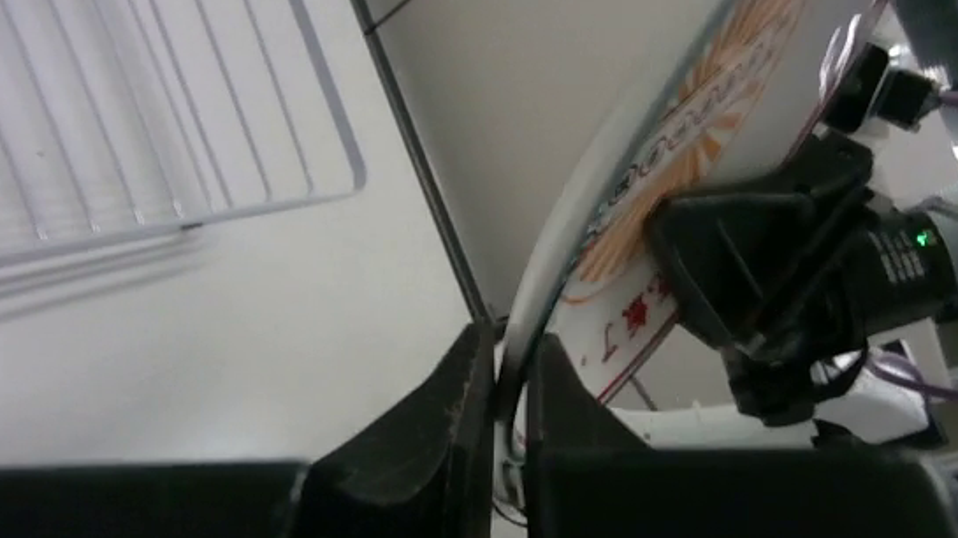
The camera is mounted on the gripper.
### Determine the axial distance between the fingertips and the dish rack at <157, 95>. Measure in millimetres. No need to be exact.
291 mm

### what sideways move puts the gripper in line with the dish rack at <157, 95>? Measure in millimetres. No need to be exact.
247 mm left

